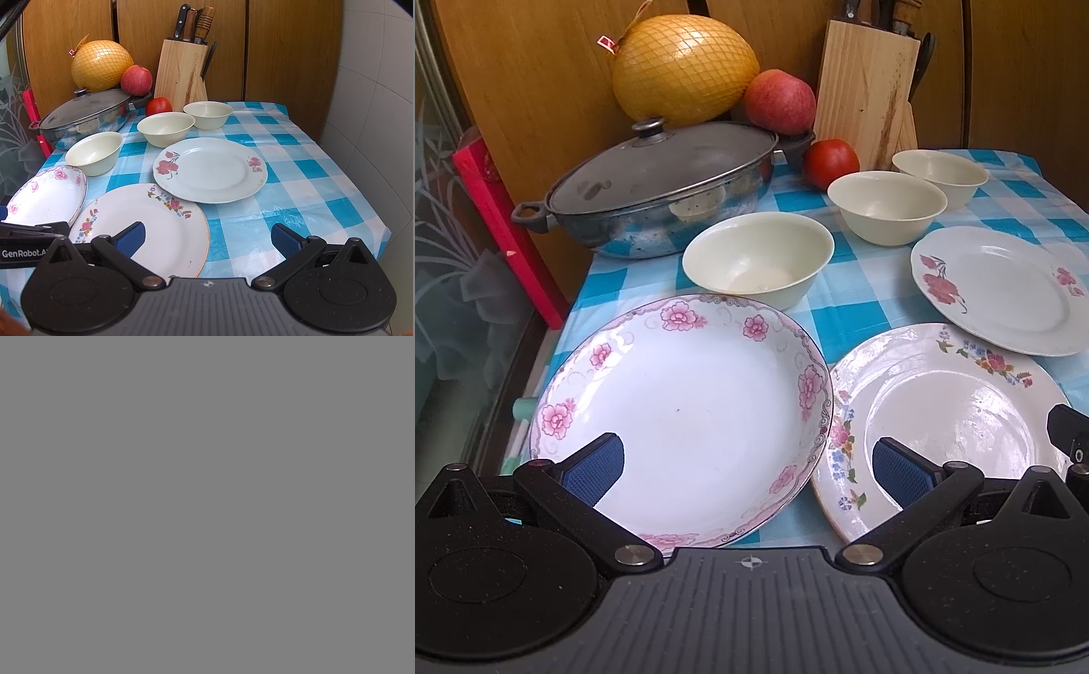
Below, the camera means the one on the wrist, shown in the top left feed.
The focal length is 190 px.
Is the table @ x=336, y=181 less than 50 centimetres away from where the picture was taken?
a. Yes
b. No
a
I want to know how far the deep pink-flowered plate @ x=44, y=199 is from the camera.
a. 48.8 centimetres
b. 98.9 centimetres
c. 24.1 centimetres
c
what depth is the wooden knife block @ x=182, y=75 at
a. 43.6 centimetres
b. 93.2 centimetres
a
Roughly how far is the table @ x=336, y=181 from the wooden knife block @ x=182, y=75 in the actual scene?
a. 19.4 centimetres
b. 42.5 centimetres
b
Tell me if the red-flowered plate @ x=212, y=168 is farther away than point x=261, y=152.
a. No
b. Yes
a
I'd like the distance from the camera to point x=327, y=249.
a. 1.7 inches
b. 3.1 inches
b
